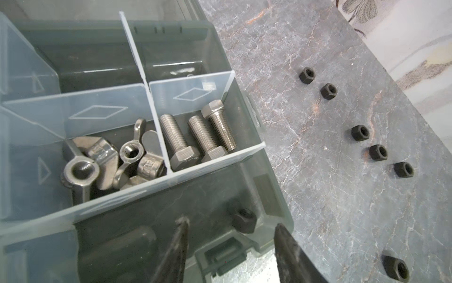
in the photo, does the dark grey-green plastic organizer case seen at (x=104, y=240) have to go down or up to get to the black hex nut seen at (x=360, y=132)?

up

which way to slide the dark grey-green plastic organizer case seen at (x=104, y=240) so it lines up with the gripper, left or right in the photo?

right

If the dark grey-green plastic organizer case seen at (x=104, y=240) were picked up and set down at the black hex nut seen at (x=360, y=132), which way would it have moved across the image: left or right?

right

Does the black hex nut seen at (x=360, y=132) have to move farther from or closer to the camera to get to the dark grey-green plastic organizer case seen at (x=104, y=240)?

closer

